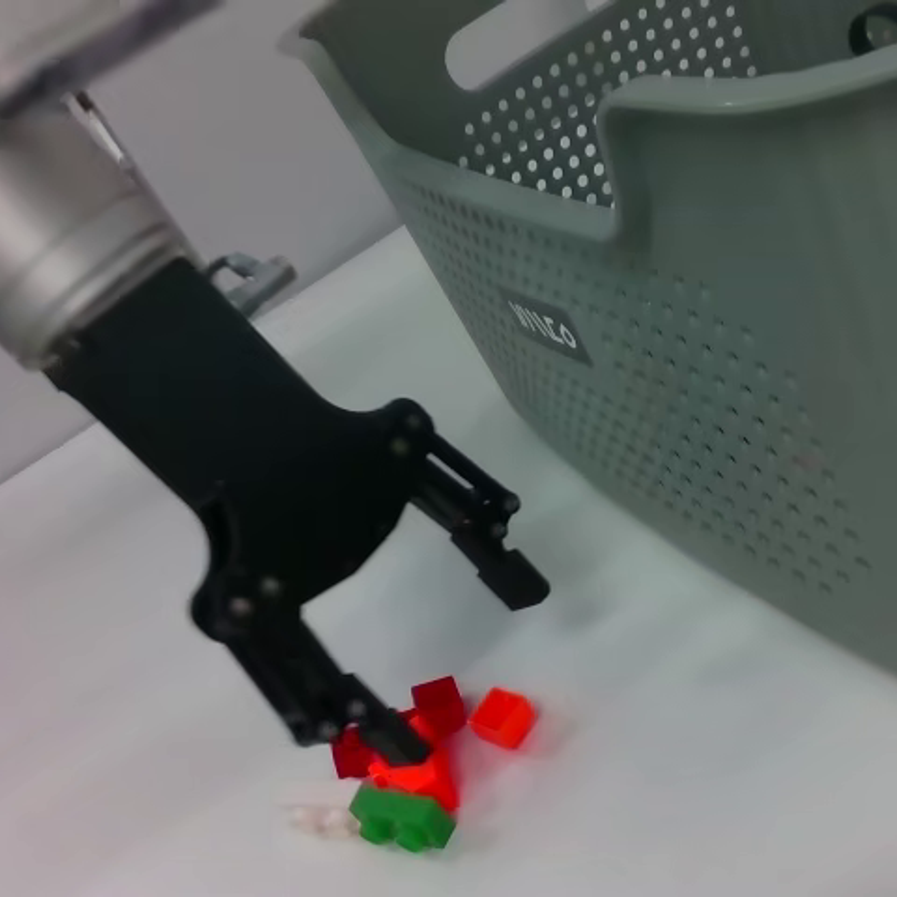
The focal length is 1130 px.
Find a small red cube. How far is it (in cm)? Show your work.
Pixel: (501, 714)
Opposite edges: (478, 704), (531, 731)
Apparent size = sqrt((531 - 478)**2 + (731 - 704)**2) = 59 px
Actual size ~ 2.0 cm
Depth = focal length * actual size / apparent size = 1130 * 2.0 / 59 = 38.3 cm
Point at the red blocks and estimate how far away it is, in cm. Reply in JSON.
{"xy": [410, 776], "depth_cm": 36.9}
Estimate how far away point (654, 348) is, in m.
0.299
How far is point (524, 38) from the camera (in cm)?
79.1
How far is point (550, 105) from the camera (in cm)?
51.2
